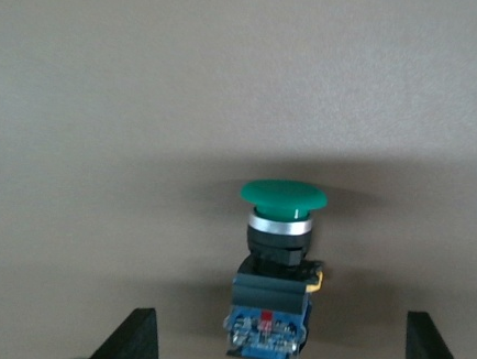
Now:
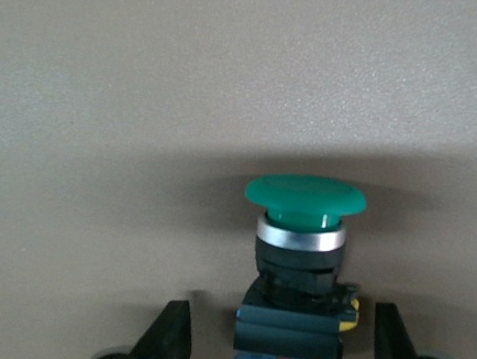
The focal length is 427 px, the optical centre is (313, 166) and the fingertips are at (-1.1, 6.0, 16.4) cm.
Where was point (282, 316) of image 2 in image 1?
[266, 281]
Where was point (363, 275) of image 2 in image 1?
[327, 254]
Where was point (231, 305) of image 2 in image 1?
[229, 274]
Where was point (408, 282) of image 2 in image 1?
[362, 259]
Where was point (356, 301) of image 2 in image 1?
[321, 272]
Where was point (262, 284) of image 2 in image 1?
[251, 259]
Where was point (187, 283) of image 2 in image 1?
[195, 260]
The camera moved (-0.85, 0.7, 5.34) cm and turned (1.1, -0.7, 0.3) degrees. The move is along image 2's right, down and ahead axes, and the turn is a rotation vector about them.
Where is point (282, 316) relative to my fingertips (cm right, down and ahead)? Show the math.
In image 1: (266, 281)
Lens distortion: small
Corrected for the turn = (266, 281) rotated by (-1.1, 0.7, -0.3) degrees = (272, 290)
Parallax in y = 290 - 316 = -26 px
Pixels from centre = 290 - 166 = 124 px
Depth = (focal length · move down - pixels from centre · move ahead) / parallax = (427 · 0.7 - 124 · 5.34) / (-26) = (298.9 - 662.16) / (-26) = -363.26 / (-26) = 14.0 cm
Right of the camera = (x - centre x) · depth / focal length = (282 - 313) · 14.0 / 427 = -1.0 cm
Down from the camera = (y - centre y) · depth / focal length = (316 - 166) · 14.0 / 427 = 4.9 cm
From the fingertips = (right, down, depth) - fingertips = (-1.0, 4.9, 14.0) - (-1.1, 6.0, 16.4) = (0.1, -1.1, -2.4) cm
Between the fingers? maybe
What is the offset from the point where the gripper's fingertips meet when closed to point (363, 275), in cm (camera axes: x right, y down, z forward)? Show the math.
In image 1: (327, 254)
Lens distortion: small
Corrected for the turn = (327, 254) rotated by (-1.1, 0.7, -0.3) degrees = (333, 263)
Parallax in x = 333 - 363 = -30 px
Pixels from centre = 333 - 313 = 20 px
Depth = (focal length · move right - pixels from centre · move ahead) / parallax = (427 · (-0.85) - 20 · 5.34) / (-30) = (-362.95 - 106.8) / (-30) = -469.75 / (-30) = 15.7 cm
Right of the camera = (x - centre x) · depth / focal length = (363 - 313) · 15.7 / 427 = 1.8 cm
Down from the camera = (y - centre y) · depth / focal length = (275 - 166) · 15.7 / 427 = 4.0 cm
From the fingertips = (right, down, depth) - fingertips = (1.8, 4.0, 15.7) - (-1.1, 6.0, 16.4) = (2.9, -2.0, -0.7) cm
Between the fingers? no
